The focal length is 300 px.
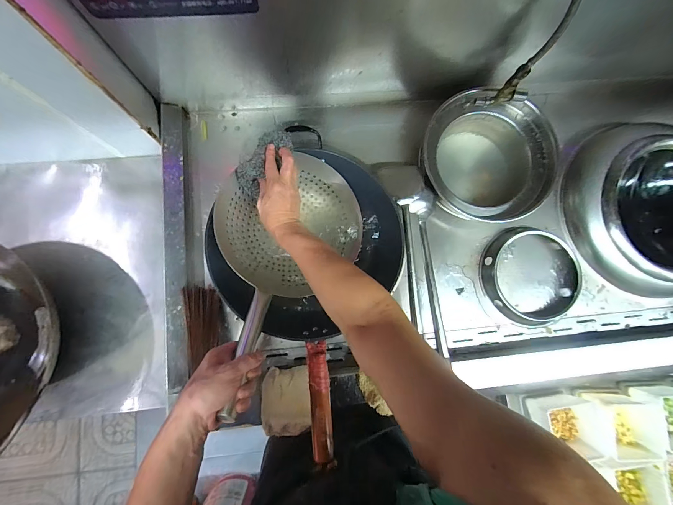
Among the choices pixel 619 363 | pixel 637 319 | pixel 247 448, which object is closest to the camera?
pixel 637 319

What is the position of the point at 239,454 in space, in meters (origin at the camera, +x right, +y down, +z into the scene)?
(-0.439, 0.916, 1.374)

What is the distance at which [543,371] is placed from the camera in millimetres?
1229

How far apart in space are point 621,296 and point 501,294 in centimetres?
30.3

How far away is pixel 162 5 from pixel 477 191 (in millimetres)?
716

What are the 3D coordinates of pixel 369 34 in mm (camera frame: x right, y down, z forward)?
(81, -529, 738)

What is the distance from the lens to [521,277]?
0.727 meters

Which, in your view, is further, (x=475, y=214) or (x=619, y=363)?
(x=619, y=363)

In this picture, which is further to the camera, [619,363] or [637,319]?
[619,363]

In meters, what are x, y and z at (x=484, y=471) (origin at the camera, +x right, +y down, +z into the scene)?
(0.103, 0.152, 0.211)

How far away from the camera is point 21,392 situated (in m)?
0.645

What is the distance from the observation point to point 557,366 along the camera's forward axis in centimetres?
118.0

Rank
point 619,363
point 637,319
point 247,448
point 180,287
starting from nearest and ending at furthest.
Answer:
point 180,287 < point 637,319 < point 619,363 < point 247,448

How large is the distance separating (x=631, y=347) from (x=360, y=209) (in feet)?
3.211

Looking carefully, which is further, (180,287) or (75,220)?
(75,220)

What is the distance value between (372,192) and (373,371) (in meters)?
0.394

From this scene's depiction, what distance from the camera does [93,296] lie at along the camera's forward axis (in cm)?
70.8

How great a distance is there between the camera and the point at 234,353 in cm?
47.6

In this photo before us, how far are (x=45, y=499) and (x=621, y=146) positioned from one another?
2.360 metres

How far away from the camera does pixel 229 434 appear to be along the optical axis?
139.0cm

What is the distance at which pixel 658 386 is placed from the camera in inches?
28.54

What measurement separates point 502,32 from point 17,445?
7.193 feet

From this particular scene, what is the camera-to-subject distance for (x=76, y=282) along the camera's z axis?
0.705 metres
